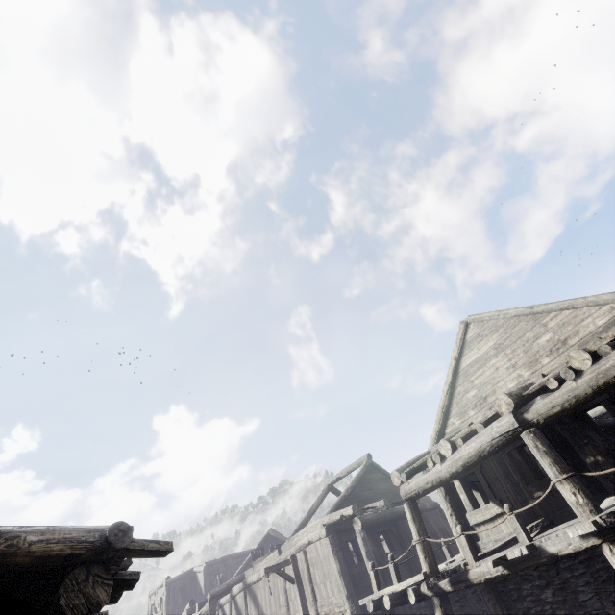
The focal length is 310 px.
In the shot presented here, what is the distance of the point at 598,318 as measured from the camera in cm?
831

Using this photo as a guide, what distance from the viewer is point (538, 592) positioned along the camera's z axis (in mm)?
7973

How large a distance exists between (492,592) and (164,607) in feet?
93.1

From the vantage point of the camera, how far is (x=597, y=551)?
7254 mm

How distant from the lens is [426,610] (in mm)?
14211

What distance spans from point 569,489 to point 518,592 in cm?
462

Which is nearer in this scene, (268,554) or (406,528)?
(406,528)

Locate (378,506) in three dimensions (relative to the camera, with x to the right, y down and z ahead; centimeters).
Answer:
(351, 991, 1528)

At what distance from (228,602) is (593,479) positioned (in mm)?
23411

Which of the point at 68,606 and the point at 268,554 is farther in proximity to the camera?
the point at 268,554

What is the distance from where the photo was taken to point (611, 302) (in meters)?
8.11

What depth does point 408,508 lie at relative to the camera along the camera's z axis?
940 centimetres

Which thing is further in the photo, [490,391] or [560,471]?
[490,391]

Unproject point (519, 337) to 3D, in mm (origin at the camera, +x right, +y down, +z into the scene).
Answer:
(6804, 972, 9875)

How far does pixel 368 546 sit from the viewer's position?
1284cm

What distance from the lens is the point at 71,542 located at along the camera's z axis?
390 centimetres

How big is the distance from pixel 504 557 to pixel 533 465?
3363 millimetres

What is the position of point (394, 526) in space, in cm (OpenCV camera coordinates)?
(475, 1195, 1681)

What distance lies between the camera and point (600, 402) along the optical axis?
25.7 feet

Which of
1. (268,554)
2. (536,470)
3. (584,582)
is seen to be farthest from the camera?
(268,554)

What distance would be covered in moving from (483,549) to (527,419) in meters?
5.08

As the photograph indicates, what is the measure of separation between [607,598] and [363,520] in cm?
846

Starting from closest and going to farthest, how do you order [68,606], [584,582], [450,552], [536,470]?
[68,606]
[584,582]
[536,470]
[450,552]
